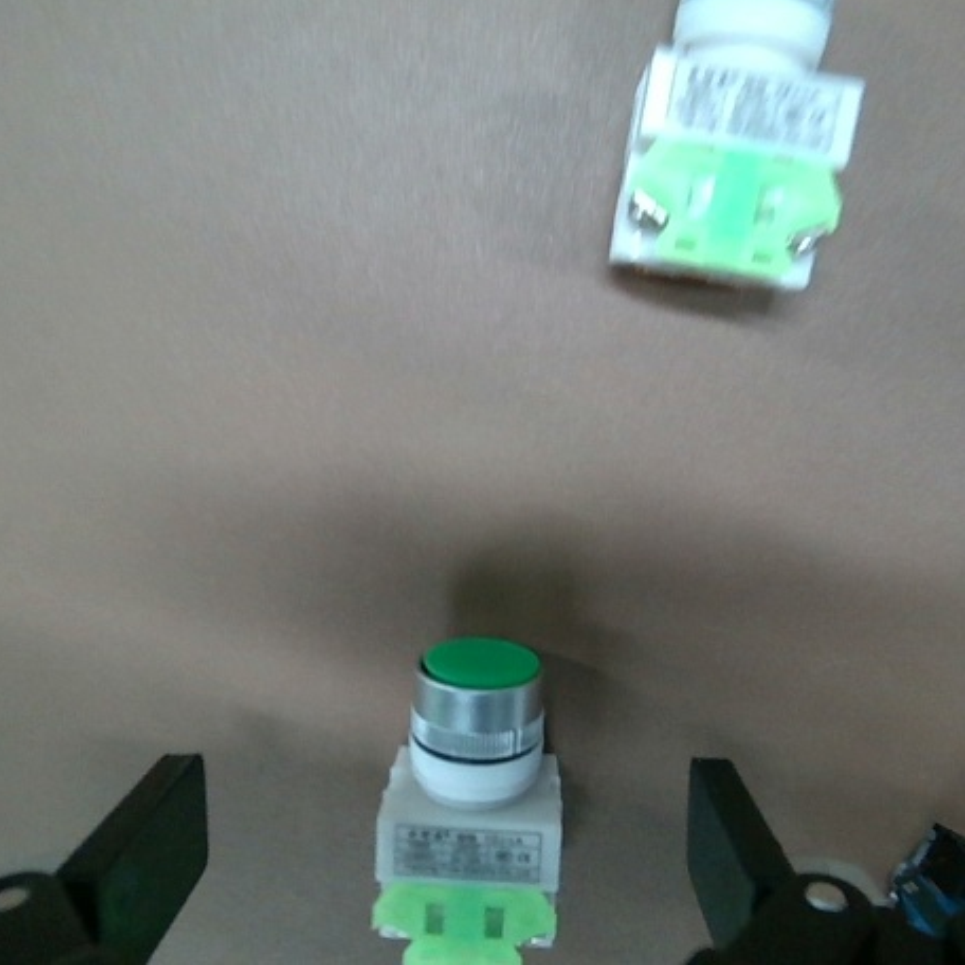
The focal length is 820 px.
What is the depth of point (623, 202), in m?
0.15
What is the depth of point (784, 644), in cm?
18.3
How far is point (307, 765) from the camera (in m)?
0.19
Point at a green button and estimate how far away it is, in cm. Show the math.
Pixel: (475, 663)
Opposite edges: (422, 663), (538, 663)
Apparent span = 538 - 422 = 116 px
True span: about 2.4 cm
Distance = focal length * true span / apparent span = 820 * 2.4 / 116 = 17.0 cm
